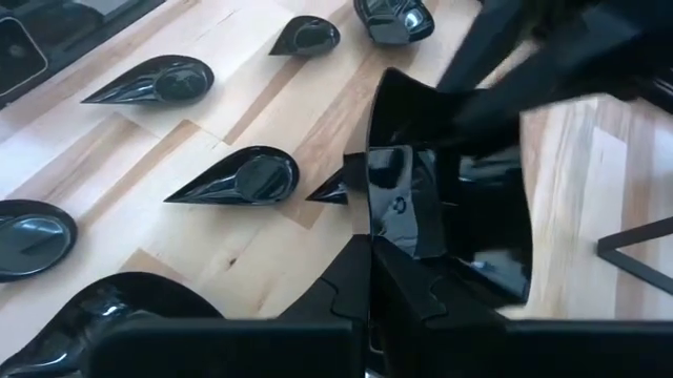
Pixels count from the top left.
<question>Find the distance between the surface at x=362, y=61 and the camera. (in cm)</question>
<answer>35.6 cm.</answer>
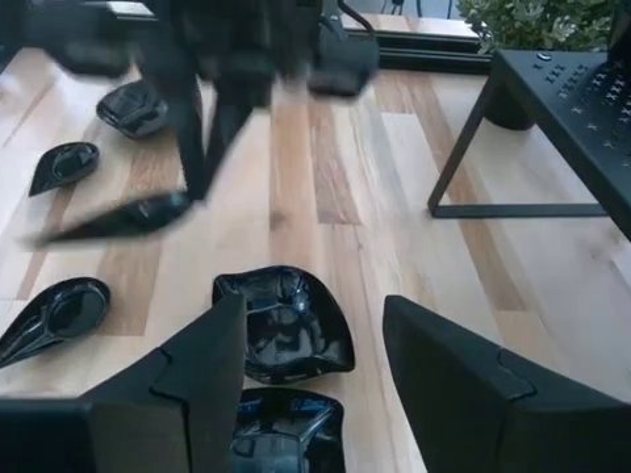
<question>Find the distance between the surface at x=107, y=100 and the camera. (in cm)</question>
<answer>43.2 cm.</answer>
